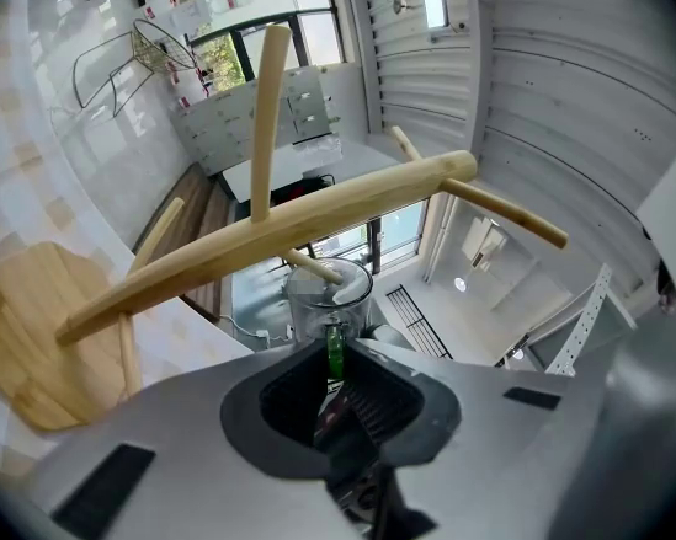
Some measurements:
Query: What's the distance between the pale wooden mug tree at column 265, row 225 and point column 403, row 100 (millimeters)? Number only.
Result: 3089
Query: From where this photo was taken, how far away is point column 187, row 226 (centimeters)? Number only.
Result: 124.6
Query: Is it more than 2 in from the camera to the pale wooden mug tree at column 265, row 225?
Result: yep
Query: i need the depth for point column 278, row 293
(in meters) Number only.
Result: 2.857
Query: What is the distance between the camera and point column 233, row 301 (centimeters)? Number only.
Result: 132.0
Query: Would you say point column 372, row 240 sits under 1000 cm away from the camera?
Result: yep
